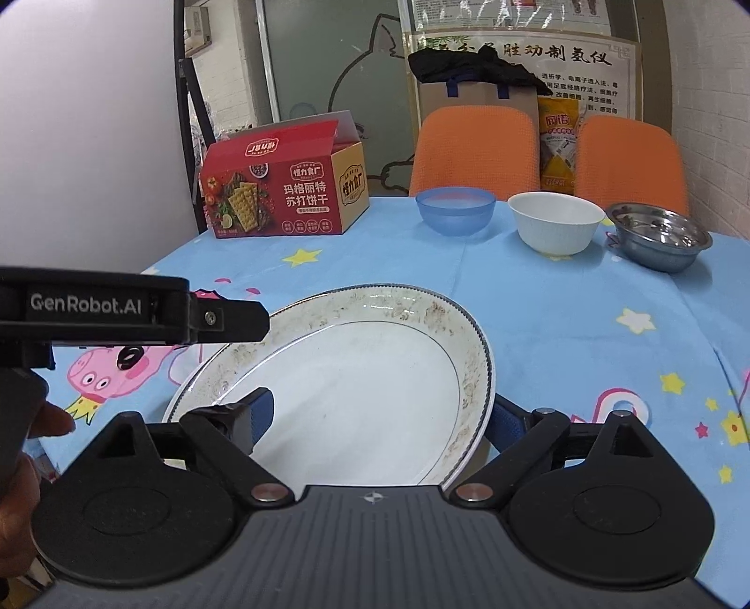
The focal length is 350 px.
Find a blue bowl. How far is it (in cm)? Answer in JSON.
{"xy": [454, 210], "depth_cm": 37.6}
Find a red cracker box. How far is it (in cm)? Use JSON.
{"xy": [293, 176], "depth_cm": 43.5}
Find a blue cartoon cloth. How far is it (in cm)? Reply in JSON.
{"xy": [592, 332], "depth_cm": 24.0}
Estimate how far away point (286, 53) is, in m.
1.349
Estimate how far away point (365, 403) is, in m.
0.162
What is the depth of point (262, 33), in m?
1.307
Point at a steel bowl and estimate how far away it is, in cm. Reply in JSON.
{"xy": [652, 248], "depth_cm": 27.9}
